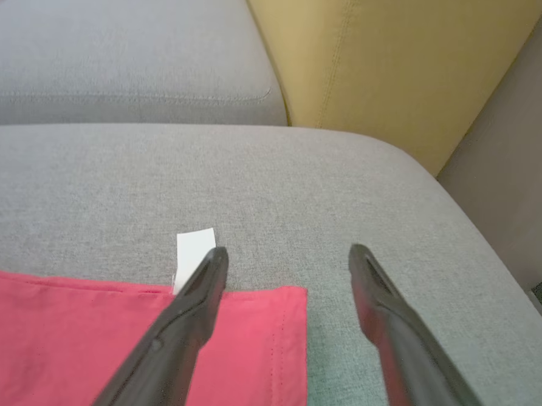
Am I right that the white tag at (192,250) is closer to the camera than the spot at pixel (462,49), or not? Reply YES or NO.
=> YES
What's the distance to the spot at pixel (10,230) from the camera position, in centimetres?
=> about 19.4cm
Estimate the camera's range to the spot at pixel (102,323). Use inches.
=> about 6.1in
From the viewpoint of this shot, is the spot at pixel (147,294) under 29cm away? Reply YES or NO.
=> YES
